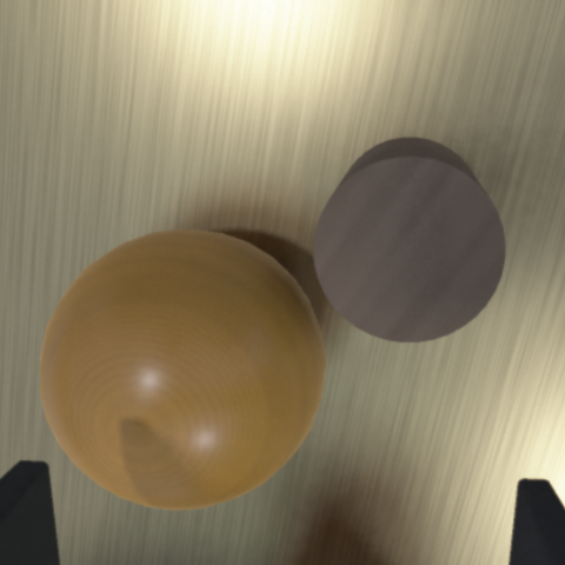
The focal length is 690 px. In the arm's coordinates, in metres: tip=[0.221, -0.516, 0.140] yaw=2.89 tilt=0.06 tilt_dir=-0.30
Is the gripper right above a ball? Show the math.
Ball: pixel (181, 369)
Where the gripper would land: (337, 339)
Error right in the image ≈ -0.020 m
Error up in the image ≈ 0.014 m, after correcting for the viewing angle (in raw pixels, the point is below the landing spot)
Image right, in the arm's axes = (cos(yaw), sin(yaw)) = (cos(2.89), sin(2.89)) = (-0.969, 0.249)
Image up, in the arm's axes = (-sin(yaw), cos(yaw)) = (-0.249, -0.969)
Move = error right × image right + error up × image up = -0.020 × (-0.969, 0.249) + 0.014 × (-0.249, -0.969) = (0.016, -0.019) m
New position = tip + move = (0.221, -0.516) + (0.016, -0.019) = (0.237, -0.535) m
Length of the move = √(0.016² + (-0.019)²) = 0.025 m
Lined up (within 0.02 m)? 0.025 ≥ 0.02, so no
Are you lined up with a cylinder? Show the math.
Cylinder: pixel (410, 243)
Where the gripper would land: (337, 339)
Error right in the image ≈ 0.017 m
Error up in the image ≈ 0.034 m
Image right, in the arm's axes = (cos(yaw), sin(yaw)) = (cos(2.89), sin(2.89)) = (-0.969, 0.249)
Image up, in the arm's axes = (-sin(yaw), cos(yaw)) = (-0.249, -0.969)
Move = error right × image right + error up × image up = 0.017 × (-0.969, 0.249) + 0.034 × (-0.249, -0.969) = (-0.025, -0.029) m
New position = tip + move = (0.221, -0.516) + (-0.025, -0.029) = (0.196, -0.545) m
Length of the move = √((-0.025)² + (-0.029)²) = 0.038 m
Lined up (within 0.02 m)? 0.038 ≥ 0.02, so no
